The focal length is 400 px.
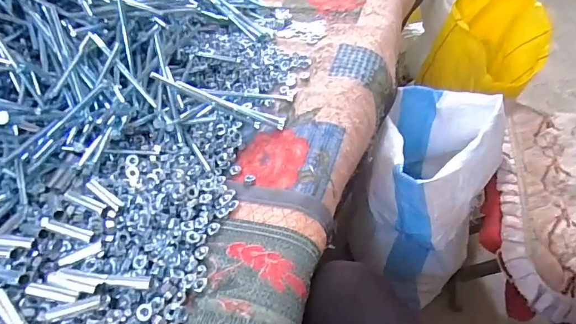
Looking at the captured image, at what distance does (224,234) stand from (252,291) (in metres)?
0.076

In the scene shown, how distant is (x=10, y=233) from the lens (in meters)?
0.404

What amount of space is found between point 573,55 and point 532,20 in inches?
28.19

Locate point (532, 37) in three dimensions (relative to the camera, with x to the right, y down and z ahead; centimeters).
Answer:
(55.1, -28.0, 88.5)

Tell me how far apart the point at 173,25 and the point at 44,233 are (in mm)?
303

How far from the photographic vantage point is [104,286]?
14.47 inches

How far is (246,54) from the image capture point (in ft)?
1.991

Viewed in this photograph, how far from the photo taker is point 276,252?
391mm

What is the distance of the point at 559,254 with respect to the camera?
0.598m

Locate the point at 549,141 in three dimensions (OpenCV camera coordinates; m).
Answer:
(0.510, -0.040, 0.763)

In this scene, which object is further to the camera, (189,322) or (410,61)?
(410,61)

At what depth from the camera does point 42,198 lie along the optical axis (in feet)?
1.430

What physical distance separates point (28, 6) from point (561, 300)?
2.662 ft

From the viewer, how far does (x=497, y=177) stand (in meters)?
0.705

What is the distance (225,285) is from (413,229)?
0.394 meters

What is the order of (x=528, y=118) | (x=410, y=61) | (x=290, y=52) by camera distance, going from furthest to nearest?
(x=410, y=61) → (x=528, y=118) → (x=290, y=52)

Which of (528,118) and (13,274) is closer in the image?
(13,274)

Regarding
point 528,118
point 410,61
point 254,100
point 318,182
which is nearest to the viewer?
point 318,182

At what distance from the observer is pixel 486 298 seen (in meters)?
0.852

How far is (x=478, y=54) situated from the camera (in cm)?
86.8

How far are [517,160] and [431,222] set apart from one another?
24.0cm

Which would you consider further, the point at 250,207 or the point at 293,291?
the point at 250,207

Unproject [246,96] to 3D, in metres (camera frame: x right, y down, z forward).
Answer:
(-0.057, -0.092, 0.572)
